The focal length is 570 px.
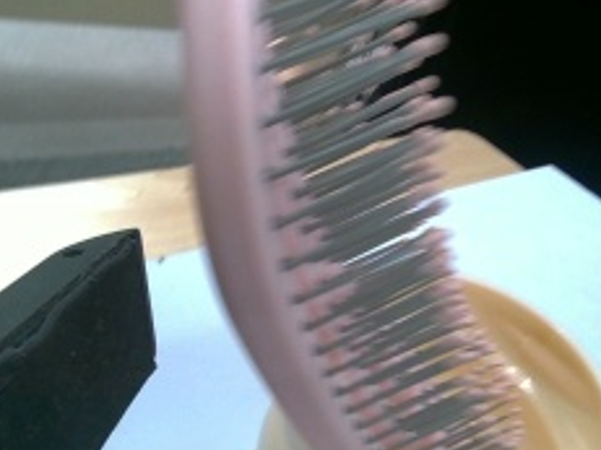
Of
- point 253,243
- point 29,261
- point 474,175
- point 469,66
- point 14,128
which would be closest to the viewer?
point 253,243

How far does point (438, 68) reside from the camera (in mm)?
1372

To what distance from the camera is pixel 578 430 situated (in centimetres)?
15.6

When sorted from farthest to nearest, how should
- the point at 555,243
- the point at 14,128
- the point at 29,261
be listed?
the point at 14,128, the point at 555,243, the point at 29,261

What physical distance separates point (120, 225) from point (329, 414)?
276mm

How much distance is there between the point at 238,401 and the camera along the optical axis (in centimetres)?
24.2

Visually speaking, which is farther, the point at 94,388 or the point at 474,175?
the point at 474,175

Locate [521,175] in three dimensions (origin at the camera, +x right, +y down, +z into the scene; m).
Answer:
(0.200, -0.045, 0.492)

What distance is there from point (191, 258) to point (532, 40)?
42.67 inches

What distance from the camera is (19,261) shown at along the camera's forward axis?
29.2cm

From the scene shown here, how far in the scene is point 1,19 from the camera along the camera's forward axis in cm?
127.5

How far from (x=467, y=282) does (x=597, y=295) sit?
244mm

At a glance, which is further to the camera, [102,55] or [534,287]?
[102,55]

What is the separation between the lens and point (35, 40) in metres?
1.979

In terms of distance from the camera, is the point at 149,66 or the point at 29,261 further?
the point at 149,66

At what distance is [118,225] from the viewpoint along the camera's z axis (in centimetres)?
33.4

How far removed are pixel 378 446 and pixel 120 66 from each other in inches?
81.07

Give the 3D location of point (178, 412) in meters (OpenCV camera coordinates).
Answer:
(-0.048, 0.076, 0.233)

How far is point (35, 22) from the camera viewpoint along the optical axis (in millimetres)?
1315

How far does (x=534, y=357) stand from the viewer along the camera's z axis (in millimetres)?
175

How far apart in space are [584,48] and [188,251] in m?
1.028

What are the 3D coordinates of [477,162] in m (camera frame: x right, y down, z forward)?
(0.165, -0.058, 0.511)
